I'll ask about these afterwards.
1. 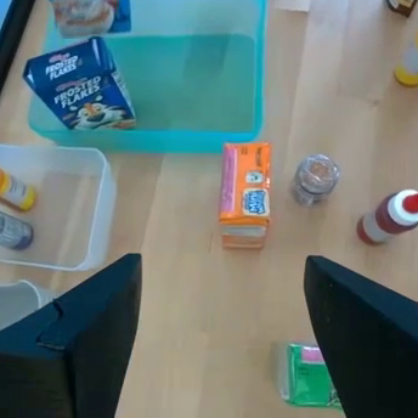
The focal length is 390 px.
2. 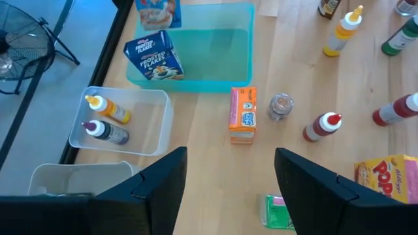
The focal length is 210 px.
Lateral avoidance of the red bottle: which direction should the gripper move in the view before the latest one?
left
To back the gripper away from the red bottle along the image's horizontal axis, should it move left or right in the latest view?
left
